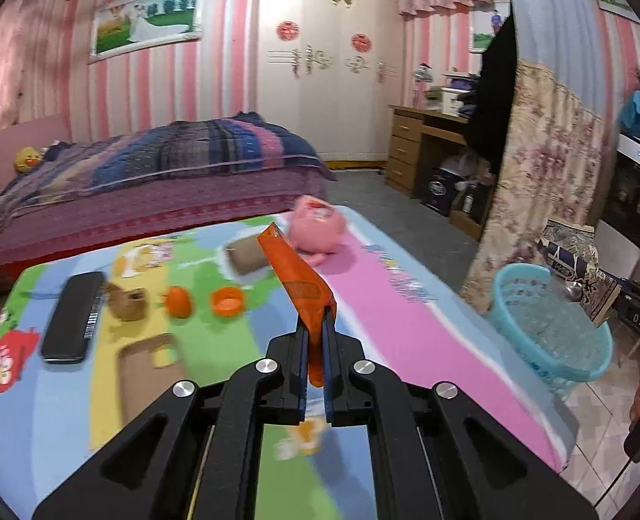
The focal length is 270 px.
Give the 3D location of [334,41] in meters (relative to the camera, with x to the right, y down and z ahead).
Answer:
(0.151, -2.062, 1.889)

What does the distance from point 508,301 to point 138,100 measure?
3.24 meters

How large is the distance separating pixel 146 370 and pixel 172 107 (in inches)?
115.89

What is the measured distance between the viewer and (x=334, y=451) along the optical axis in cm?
16.8

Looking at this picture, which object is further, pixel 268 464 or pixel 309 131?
pixel 309 131

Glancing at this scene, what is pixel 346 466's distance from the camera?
15.7 centimetres

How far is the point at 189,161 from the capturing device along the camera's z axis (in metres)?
0.90

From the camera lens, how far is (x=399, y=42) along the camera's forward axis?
2.07 metres

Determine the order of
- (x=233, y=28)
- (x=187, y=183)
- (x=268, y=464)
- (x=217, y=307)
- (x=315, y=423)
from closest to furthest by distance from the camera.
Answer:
(x=268, y=464) < (x=315, y=423) < (x=217, y=307) < (x=187, y=183) < (x=233, y=28)

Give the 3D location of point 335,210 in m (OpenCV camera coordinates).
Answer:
(0.022, -0.068, 0.367)

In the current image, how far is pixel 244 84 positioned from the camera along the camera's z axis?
2333mm

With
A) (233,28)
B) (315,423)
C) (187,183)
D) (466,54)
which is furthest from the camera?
(233,28)

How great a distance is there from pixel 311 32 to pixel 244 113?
108.2cm

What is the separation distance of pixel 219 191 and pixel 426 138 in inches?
63.12

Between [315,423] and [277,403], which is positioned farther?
[315,423]

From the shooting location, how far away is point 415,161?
1.89m

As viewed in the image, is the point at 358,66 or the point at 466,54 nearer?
the point at 466,54

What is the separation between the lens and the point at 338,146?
8.270 ft

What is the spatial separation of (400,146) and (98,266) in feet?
7.24

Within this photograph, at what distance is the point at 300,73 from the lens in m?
1.98

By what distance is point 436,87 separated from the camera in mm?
1792

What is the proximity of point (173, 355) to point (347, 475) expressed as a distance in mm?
194

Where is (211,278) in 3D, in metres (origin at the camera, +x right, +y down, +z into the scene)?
(-0.142, 0.024, 0.329)
